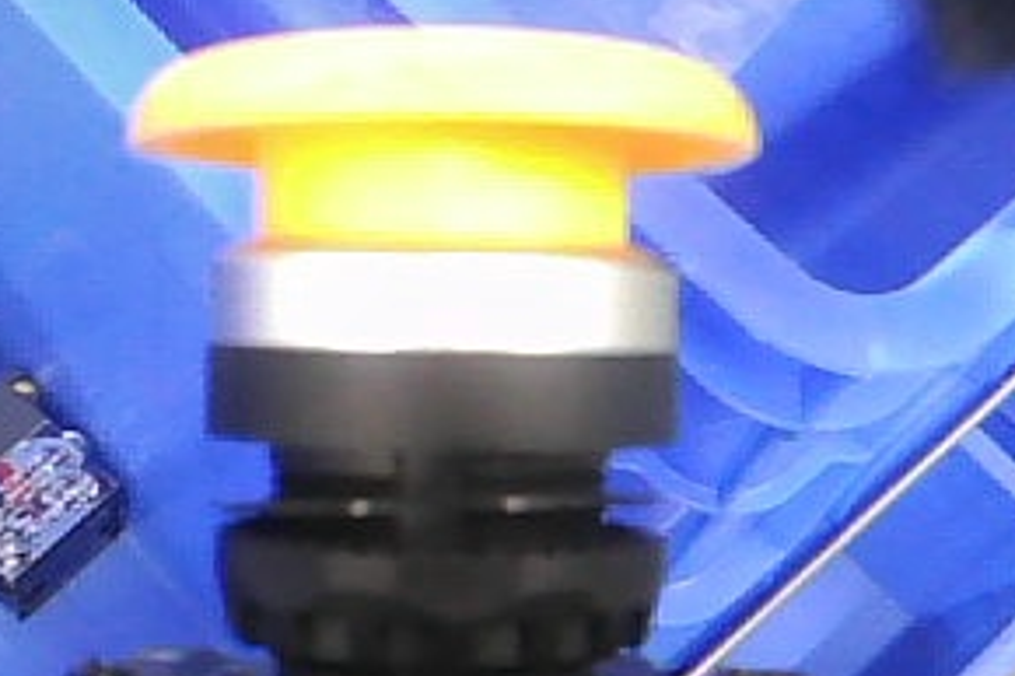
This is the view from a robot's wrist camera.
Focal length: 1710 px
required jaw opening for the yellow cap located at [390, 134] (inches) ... 0.4
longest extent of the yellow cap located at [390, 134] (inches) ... 1.3
